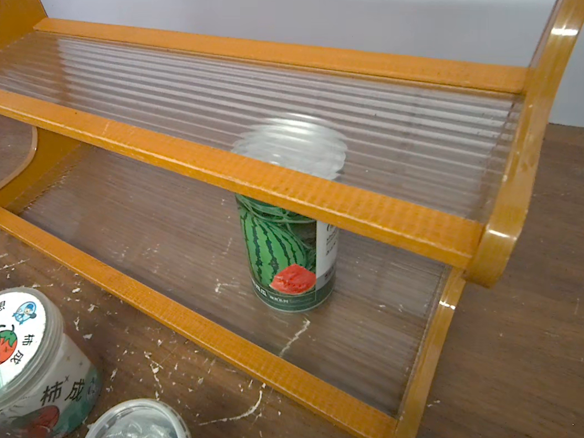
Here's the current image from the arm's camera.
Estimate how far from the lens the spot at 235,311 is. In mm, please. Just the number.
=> 323
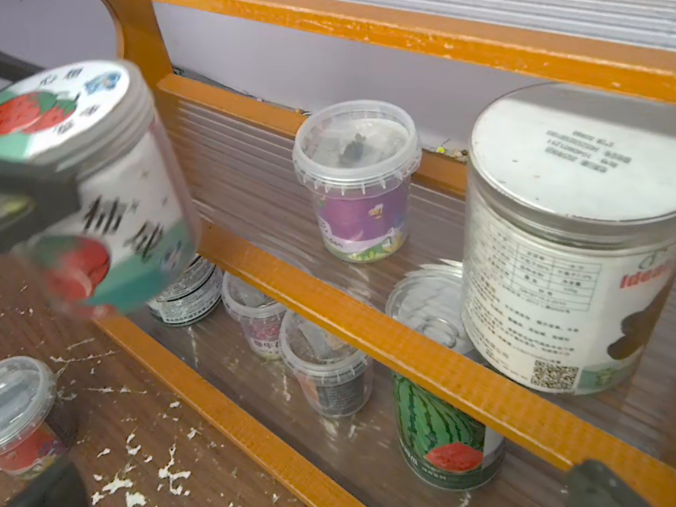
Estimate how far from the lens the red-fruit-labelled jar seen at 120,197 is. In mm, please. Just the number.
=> 200
